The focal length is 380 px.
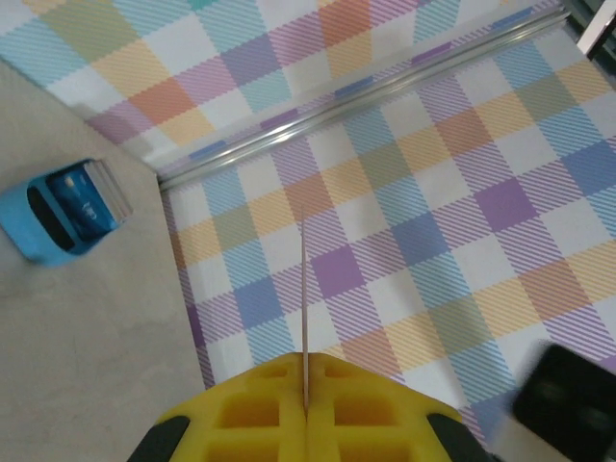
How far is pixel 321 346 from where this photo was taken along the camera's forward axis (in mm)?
738

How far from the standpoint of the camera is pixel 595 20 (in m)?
2.649

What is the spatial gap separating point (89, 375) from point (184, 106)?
1.606 ft

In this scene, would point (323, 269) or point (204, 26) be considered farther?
point (323, 269)

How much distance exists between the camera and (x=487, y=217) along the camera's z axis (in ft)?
2.435

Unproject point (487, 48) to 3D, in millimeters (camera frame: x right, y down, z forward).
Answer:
(403, -400, 815)

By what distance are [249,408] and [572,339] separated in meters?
0.776

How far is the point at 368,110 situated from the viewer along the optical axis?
33.65 inches

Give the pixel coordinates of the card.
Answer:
[304, 289]

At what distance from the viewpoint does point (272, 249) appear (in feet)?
2.667

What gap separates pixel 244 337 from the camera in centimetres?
77.2

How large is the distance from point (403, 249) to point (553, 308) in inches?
11.15

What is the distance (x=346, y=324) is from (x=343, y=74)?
1.675ft

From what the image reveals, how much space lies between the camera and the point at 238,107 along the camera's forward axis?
765mm

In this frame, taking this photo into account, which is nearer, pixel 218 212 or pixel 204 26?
pixel 204 26

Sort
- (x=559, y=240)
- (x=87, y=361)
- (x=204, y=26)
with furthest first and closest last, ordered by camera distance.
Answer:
(x=559, y=240)
(x=204, y=26)
(x=87, y=361)

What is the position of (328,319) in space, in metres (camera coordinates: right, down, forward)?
(0.052, 0.172, 0.750)

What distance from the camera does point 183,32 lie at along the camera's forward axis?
22.38 inches
